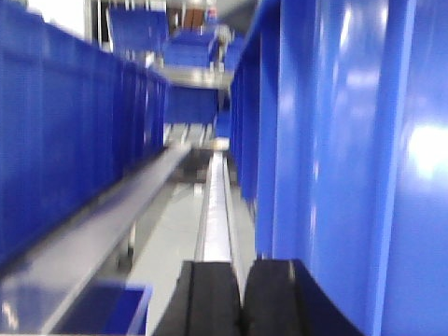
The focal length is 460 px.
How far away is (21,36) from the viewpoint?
0.966 ft

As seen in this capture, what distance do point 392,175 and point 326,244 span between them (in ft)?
0.127

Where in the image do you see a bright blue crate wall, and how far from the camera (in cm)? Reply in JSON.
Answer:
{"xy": [389, 143], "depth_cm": 17.3}

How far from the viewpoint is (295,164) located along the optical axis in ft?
0.695

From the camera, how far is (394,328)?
0.647ft

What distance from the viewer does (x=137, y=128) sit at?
70.5cm

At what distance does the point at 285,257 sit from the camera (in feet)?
0.750

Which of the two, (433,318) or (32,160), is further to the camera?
(32,160)

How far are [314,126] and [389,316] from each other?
8.9cm

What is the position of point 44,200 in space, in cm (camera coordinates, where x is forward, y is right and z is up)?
(35.1, -13.5, -2.4)

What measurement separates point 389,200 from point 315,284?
9.3 centimetres

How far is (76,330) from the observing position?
0.796 feet

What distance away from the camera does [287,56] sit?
0.208 meters

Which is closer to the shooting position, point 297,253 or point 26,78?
point 297,253

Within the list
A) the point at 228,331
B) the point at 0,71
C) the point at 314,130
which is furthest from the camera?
the point at 0,71

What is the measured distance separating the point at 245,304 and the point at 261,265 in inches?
0.58

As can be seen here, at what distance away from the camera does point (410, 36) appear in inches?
6.47

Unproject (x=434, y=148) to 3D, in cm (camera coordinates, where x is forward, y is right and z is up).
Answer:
(18.2, 8.5, 0.8)
